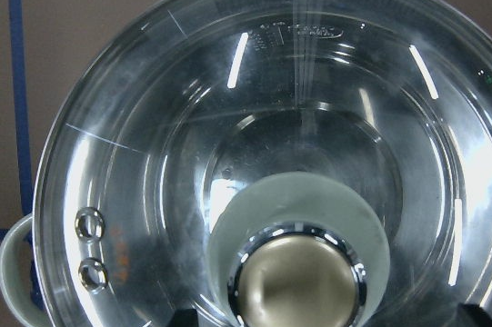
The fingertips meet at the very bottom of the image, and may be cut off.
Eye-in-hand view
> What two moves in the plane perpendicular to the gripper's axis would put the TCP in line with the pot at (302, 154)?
left by 6 mm, up by 49 mm
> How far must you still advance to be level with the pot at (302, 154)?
130 mm
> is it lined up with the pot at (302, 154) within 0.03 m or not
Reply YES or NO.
NO
